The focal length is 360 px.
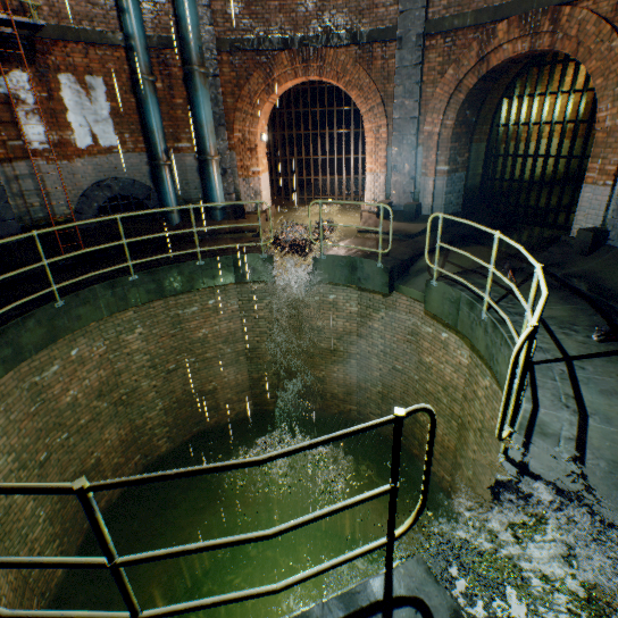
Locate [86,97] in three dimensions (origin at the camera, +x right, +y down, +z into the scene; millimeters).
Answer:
(-5445, -5232, 9082)

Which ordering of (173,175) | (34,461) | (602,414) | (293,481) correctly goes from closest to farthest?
1. (602,414)
2. (34,461)
3. (173,175)
4. (293,481)

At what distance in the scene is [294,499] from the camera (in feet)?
42.0

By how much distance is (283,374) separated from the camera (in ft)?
34.6

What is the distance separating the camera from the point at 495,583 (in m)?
2.62

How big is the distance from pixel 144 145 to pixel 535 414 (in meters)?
10.9

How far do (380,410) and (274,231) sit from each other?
5681mm

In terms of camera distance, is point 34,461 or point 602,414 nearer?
point 602,414

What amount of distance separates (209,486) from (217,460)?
0.95m

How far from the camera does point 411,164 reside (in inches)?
383

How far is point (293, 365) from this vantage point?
34.2 feet

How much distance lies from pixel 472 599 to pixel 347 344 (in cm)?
714

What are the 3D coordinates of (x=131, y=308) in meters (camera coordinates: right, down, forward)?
(-3.87, -0.03, 8.18)

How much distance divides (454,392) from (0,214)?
34.8 feet

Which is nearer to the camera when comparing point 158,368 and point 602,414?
point 602,414

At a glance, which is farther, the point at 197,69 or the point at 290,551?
the point at 290,551

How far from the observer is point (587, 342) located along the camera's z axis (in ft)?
14.7

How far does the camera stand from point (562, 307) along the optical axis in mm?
5398

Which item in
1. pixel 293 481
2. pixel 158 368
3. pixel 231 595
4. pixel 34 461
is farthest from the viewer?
pixel 293 481

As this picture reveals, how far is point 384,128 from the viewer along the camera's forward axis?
9.77 m

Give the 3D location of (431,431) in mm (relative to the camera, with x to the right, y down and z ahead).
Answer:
(692, 684, 2034)

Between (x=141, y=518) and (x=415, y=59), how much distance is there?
13.5 meters

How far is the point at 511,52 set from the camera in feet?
24.7
